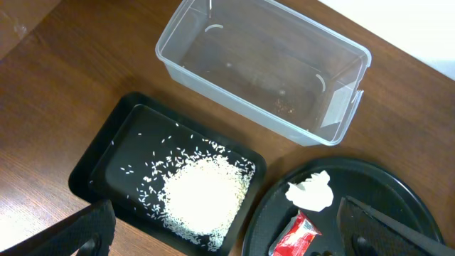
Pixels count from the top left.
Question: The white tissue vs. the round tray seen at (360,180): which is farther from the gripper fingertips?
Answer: The round tray.

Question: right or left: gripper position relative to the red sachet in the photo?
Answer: Left.

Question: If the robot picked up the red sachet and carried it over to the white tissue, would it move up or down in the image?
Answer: Up.

